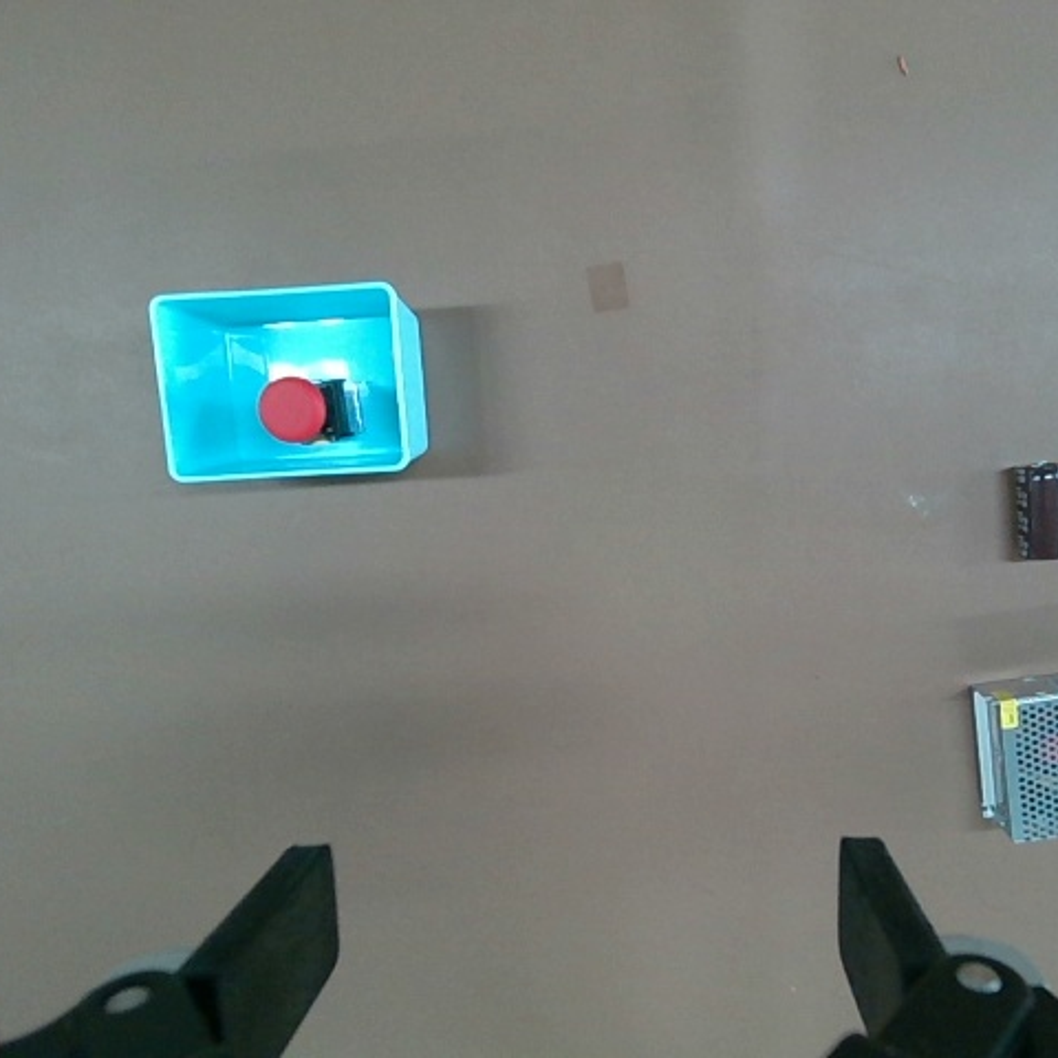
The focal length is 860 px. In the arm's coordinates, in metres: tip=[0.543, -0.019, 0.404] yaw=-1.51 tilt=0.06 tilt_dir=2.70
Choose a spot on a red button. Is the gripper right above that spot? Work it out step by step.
Red button: at (289, 406)
Spot straight below the gripper: (648, 545)
Offset right in the image ≈ -0.204 m
Offset up in the image ≈ 0.097 m
Image right, in the arm's axes = (cos(yaw), sin(yaw)) = (cos(-1.51), sin(-1.51)) = (0.061, -0.998)
Image up, in the arm's axes = (-sin(yaw), cos(yaw)) = (0.998, 0.061)
Move = offset right × image right + offset up × image up = -0.204 × (0.061, -0.998) + 0.097 × (0.998, 0.061) = (0.084, 0.210) m
New position = tip + move = (0.543, -0.019) + (0.084, 0.210) = (0.627, 0.191) m
Distance to move = √(0.084² + 0.210²) = 0.226 m
Lined up (within 0.02 m)? 0.226 ≥ 0.02, so no
